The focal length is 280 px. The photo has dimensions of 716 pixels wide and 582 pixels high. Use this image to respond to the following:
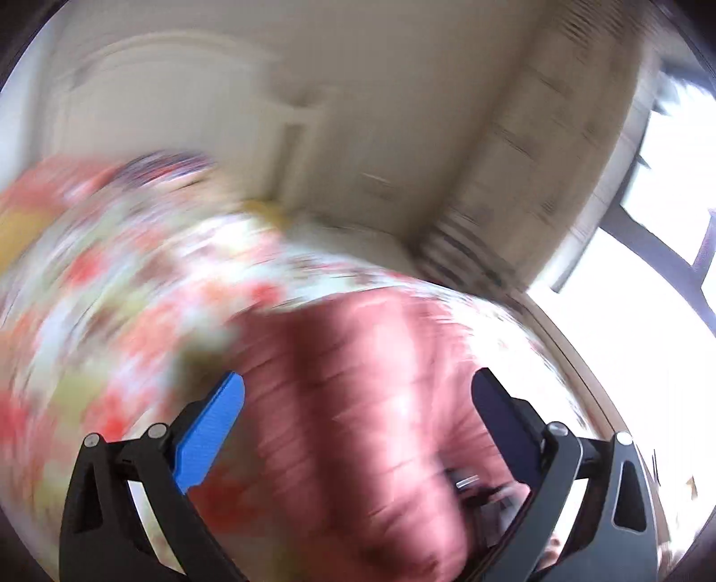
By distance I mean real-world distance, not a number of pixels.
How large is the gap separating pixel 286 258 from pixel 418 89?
1001 mm

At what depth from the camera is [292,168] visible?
1.021 metres

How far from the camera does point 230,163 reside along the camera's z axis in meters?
0.954

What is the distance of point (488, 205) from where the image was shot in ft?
3.131

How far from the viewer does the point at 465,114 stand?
1.004 meters

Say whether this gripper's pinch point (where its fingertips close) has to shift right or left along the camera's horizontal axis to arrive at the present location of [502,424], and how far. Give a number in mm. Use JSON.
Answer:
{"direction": "right", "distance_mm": 51}

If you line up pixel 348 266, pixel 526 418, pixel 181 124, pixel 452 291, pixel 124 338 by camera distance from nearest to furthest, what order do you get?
pixel 526 418, pixel 124 338, pixel 348 266, pixel 452 291, pixel 181 124

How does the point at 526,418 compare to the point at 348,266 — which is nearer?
the point at 526,418

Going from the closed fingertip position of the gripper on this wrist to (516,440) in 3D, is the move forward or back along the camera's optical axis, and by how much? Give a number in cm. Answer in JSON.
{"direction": "back", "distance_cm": 6.1}

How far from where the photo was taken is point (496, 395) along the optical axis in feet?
0.286

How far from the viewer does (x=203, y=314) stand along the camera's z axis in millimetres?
291

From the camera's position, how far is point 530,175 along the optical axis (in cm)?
78.5

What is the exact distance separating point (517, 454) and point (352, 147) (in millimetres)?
1186

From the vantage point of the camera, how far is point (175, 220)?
352 mm

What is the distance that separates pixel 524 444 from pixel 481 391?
0.033m

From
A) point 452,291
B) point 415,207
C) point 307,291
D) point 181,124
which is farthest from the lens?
point 415,207

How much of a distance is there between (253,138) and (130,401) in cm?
106.6

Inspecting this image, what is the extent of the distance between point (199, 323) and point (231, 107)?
39.07 inches

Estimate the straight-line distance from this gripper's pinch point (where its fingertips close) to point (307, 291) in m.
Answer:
0.321

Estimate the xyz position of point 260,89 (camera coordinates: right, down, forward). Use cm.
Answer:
(-37.4, -80.0, 81.0)

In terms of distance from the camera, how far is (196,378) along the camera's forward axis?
0.229 m

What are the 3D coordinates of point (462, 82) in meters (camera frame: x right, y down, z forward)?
(0.477, -0.962, 0.908)

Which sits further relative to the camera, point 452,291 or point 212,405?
point 452,291

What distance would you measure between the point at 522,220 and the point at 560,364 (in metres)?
0.490

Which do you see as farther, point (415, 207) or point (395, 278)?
point (415, 207)

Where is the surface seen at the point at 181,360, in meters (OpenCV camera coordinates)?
(-0.174, 0.064, 0.230)

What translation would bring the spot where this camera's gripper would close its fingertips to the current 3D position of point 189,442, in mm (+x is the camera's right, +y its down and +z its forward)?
(-50, 9, -67)
